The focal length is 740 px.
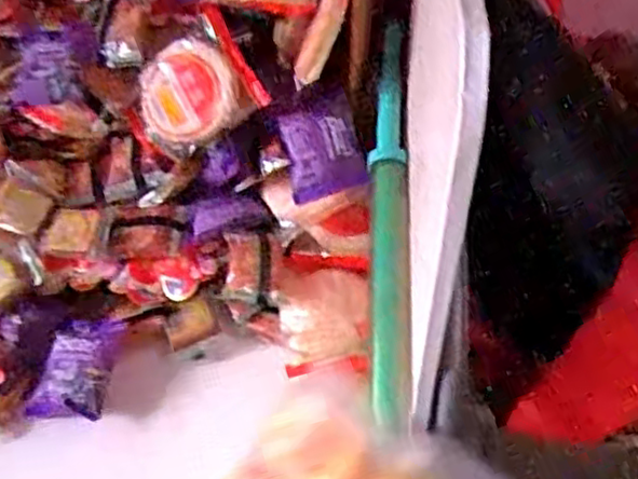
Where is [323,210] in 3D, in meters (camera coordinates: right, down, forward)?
(0.003, -0.023, 0.596)

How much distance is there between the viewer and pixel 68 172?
0.645 metres

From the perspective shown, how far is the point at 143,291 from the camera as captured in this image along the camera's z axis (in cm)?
58.7

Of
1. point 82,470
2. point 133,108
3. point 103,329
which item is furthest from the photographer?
point 133,108

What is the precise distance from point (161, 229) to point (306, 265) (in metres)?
0.124

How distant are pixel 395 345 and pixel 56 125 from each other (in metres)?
0.358

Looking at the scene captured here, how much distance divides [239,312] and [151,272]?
0.081 metres

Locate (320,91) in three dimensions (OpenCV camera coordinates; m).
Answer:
(0.001, -0.118, 0.598)

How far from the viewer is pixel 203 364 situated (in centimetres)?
56.3

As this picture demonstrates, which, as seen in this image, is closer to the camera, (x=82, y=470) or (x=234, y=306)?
(x=82, y=470)

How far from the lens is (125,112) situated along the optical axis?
633mm

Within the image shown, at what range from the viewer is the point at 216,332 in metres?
0.570

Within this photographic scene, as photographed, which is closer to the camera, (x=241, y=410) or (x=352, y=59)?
(x=241, y=410)

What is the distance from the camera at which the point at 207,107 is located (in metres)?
0.611

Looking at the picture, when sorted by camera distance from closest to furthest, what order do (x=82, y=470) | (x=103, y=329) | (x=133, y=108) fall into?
(x=82, y=470) → (x=103, y=329) → (x=133, y=108)

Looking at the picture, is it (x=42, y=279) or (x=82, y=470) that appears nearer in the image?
(x=82, y=470)

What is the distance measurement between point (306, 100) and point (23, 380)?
30.6cm

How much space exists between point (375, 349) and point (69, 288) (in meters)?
0.251

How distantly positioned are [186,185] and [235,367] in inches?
6.34

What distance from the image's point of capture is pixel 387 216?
1.889ft

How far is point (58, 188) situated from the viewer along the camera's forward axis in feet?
2.094

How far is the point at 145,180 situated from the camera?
0.620m

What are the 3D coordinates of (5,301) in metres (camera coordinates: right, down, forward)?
(-0.248, 0.049, 0.581)
